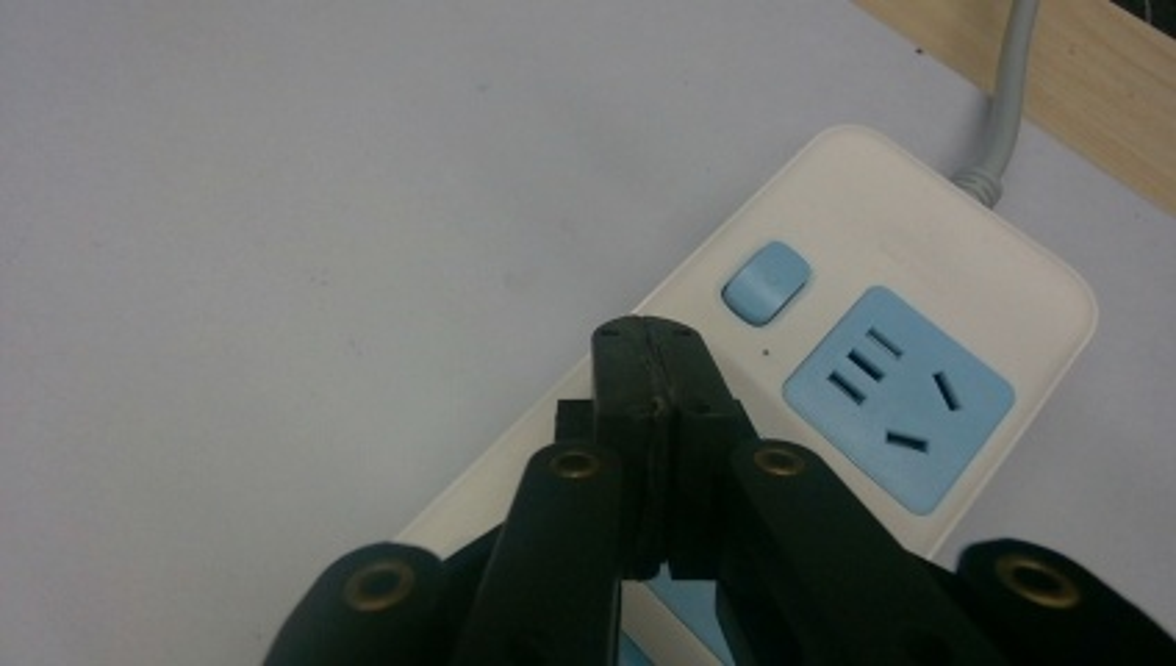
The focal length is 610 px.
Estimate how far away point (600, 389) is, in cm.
8.1
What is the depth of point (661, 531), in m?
0.08
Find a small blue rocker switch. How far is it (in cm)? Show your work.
Location: (766, 281)
Edges: (746, 263), (787, 304)
Size in pixels = sqrt((787 - 746)^2 + (304 - 263)^2) = 58 px
True size: about 1.1 cm
Depth = focal length * true size / size in pixels = 610 * 1.1 / 58 = 11.6 cm
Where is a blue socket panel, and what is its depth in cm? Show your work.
Location: (897, 398)
Edges: (827, 334), (972, 458)
Size in pixels = sqrt((972 - 827)^2 + (458 - 334)^2) = 191 px
True size: about 3.4 cm
Depth = focal length * true size / size in pixels = 610 * 3.4 / 191 = 10.9 cm
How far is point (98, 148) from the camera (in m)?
0.17
